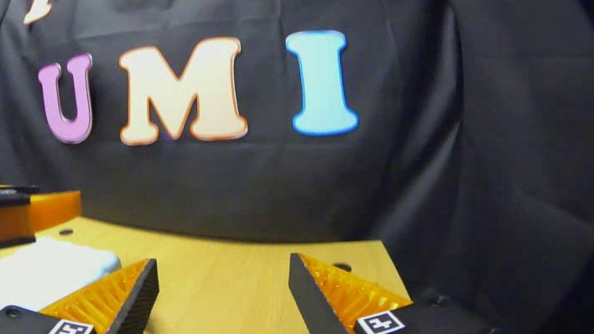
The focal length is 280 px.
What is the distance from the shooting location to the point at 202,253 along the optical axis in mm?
676

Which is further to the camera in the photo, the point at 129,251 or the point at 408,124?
the point at 408,124

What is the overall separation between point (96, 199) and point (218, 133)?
1.614 ft

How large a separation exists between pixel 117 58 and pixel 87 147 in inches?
13.16

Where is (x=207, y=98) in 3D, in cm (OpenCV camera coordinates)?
(-23.5, -20.9, 66.6)

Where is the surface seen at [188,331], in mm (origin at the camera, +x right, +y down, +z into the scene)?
(-172, 362, 388)

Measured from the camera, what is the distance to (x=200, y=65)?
64.3 centimetres

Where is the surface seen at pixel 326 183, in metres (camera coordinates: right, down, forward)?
(0.086, 0.052, 0.754)

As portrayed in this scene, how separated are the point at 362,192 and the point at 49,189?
106.8cm

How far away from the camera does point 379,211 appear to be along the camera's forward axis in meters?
0.82

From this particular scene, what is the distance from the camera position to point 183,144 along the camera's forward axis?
0.69 meters

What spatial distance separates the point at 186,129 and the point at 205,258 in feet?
1.34

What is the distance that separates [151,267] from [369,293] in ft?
0.38

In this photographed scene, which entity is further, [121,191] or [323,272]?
[121,191]

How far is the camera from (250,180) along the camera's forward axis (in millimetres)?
732

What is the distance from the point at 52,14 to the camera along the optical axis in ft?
1.64

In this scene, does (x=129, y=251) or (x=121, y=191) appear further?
(x=121, y=191)

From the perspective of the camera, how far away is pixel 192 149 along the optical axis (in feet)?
2.28

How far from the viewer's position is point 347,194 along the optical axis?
772 mm

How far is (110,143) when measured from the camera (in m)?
0.65

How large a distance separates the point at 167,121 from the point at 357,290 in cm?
70.0
